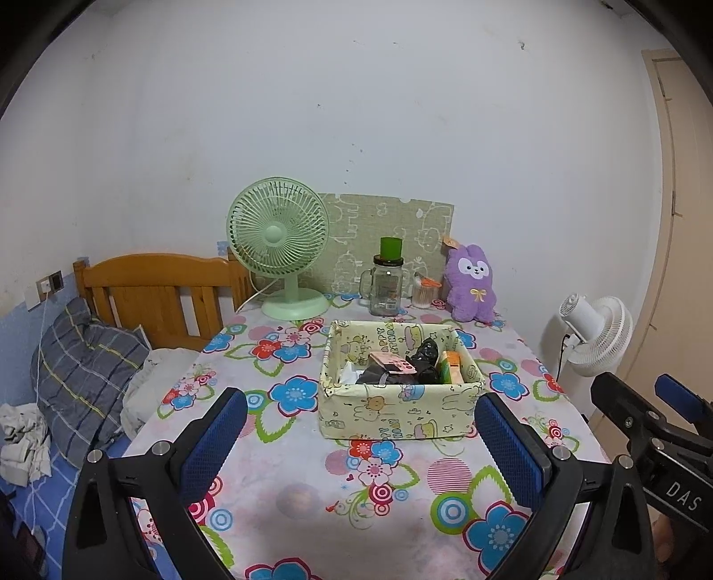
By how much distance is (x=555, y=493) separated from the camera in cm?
4.7

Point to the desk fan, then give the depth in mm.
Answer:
(279, 236), 503 mm

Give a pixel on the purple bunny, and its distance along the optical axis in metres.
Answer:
[471, 285], 0.654 metres

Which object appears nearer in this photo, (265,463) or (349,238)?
(265,463)

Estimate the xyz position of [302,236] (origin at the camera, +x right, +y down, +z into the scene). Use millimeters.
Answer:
(-111, -147, 518)

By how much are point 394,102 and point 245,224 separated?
50.4 cm

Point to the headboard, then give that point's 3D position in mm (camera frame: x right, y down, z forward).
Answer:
[156, 285], at (-699, -89, 754)

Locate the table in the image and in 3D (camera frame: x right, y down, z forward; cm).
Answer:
[308,451], at (-6.4, 17.5, 30.9)

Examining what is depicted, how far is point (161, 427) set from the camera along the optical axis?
29.7 cm

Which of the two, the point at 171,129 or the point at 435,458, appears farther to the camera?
the point at 171,129

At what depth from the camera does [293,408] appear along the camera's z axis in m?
0.375

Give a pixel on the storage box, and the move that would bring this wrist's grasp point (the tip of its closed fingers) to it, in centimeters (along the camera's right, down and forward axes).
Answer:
[401, 410], offset (4.8, 7.8, 16.7)

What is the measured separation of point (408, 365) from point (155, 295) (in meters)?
0.889

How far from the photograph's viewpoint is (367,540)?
202 millimetres

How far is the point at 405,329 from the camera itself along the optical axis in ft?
1.392

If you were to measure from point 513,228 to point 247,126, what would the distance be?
832 millimetres

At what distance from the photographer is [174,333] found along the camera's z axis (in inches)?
32.67

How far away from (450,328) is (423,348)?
64mm

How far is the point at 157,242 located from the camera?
28.32 inches

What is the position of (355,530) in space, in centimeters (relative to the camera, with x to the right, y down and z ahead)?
(-0.4, 22.2, 21.3)

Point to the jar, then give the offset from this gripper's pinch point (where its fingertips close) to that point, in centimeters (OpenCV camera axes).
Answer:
(386, 290), offset (6.5, -8.4, 51.9)

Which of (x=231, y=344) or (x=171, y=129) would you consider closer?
(x=231, y=344)

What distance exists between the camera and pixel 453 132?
1.976 feet
